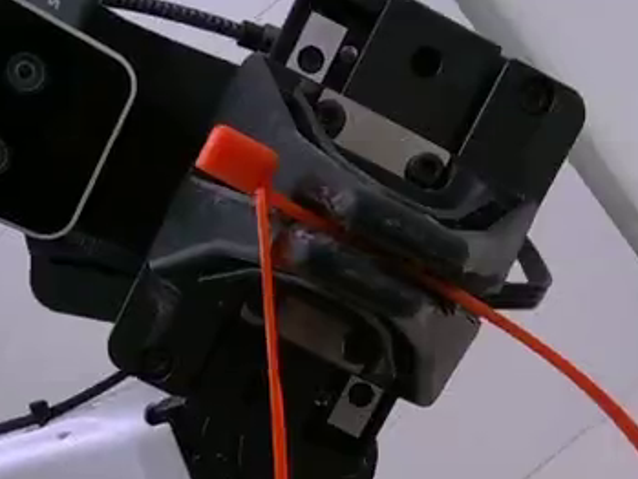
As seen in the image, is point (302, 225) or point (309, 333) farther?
point (309, 333)

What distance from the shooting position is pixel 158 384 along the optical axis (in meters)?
0.148

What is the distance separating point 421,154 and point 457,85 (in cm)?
2.4

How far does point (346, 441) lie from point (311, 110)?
0.084 m

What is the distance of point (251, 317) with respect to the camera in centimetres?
15.1

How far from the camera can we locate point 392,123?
0.140m

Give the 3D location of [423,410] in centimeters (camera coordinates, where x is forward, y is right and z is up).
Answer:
(82.0, 12.0, -19.8)

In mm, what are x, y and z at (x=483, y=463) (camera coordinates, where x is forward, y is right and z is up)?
(831, 194, -264)

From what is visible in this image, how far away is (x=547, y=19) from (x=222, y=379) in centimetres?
70.0

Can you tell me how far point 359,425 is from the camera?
168mm

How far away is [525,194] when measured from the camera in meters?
0.147

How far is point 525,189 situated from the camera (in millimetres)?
147

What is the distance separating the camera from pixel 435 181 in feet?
0.457

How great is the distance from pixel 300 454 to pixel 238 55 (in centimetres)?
67.1

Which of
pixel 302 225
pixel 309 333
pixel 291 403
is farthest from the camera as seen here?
pixel 291 403

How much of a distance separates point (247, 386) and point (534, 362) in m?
0.737

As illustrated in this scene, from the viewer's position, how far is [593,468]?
2.536ft

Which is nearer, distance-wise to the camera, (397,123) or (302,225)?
(302,225)

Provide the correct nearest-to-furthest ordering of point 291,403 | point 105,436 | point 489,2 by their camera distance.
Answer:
point 291,403
point 105,436
point 489,2

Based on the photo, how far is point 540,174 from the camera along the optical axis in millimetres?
148

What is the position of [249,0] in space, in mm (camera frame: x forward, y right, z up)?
(788, -75, 251)

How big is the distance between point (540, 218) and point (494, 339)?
0.147 metres
